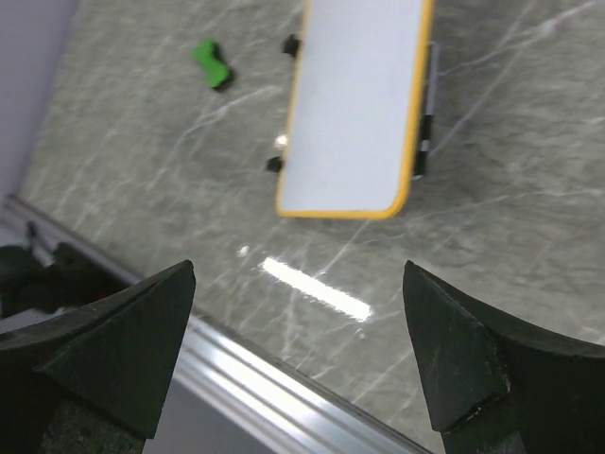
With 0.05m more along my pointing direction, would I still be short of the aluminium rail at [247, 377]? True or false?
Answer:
True.
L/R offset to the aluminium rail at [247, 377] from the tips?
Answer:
Approximately 0.073m left.
